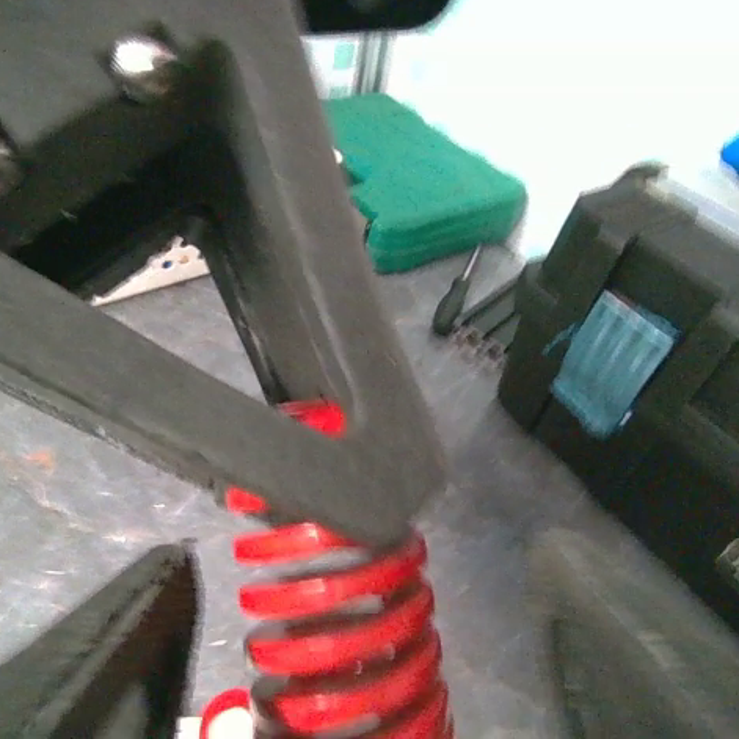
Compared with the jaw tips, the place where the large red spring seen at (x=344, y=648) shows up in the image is lower.
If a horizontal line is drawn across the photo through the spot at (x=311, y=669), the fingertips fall above it.
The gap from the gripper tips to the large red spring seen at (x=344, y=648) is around 2 cm.
